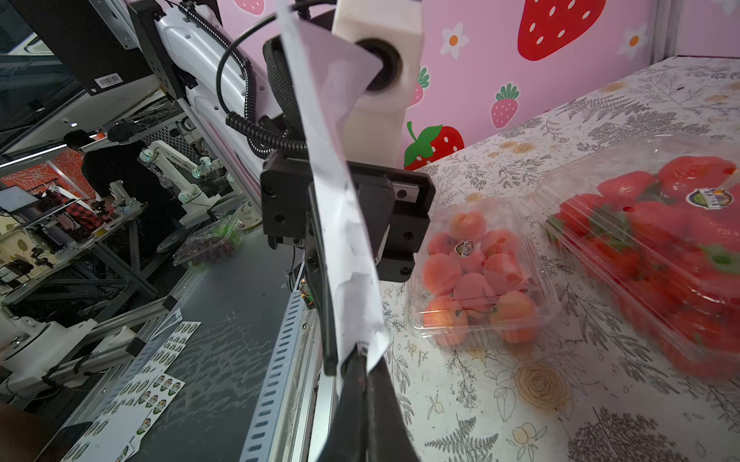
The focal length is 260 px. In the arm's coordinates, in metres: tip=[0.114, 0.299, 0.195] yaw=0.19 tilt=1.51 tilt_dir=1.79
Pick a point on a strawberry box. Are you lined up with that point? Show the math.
Strawberry box: pixel (638, 207)
Going straight down, the gripper lands at: (367, 374)
Offset right in the picture ~ 0.221 m
Offset up in the picture ~ 0.156 m
Picture right, in the arm's axes = (cos(yaw), sin(yaw)) = (cos(0.19), sin(0.19)) = (0.982, 0.189)
Picture up, in the arm's axes = (-sin(yaw), cos(yaw)) = (-0.189, 0.982)
Move = offset right * picture right + offset up * picture up = 0.221 * (0.982, 0.189) + 0.156 * (-0.189, 0.982) = (0.188, 0.195) m
Goal = tip + move = (0.114, 0.299) + (0.188, 0.195) = (0.302, 0.494) m
Distance to move = sqrt(0.188**2 + 0.195**2) = 0.271 m
Lined up (within 0.02 m)? 0.271 >= 0.02, so no
